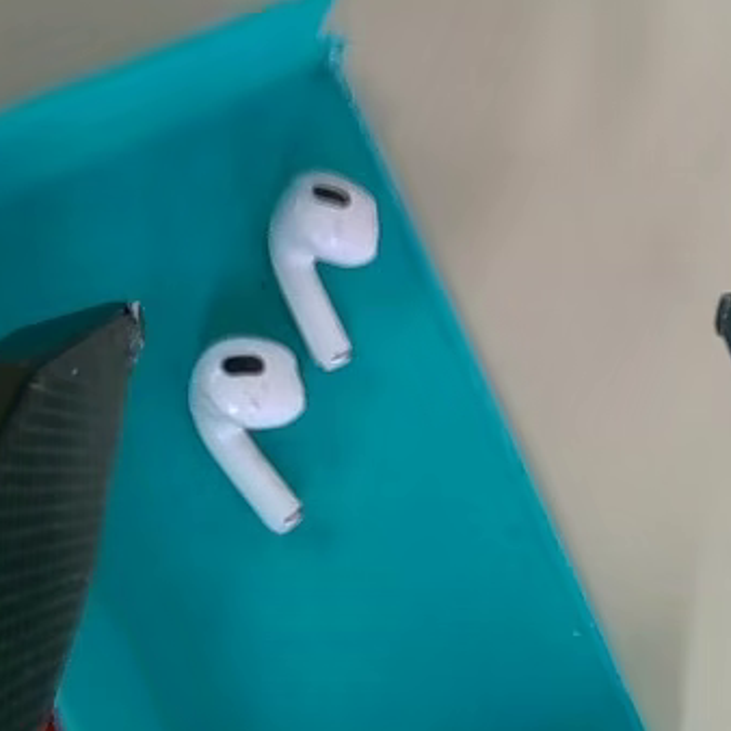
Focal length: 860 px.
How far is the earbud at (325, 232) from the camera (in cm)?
15.4
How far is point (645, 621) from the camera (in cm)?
15.3
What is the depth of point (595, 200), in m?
0.164
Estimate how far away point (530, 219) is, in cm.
16.2
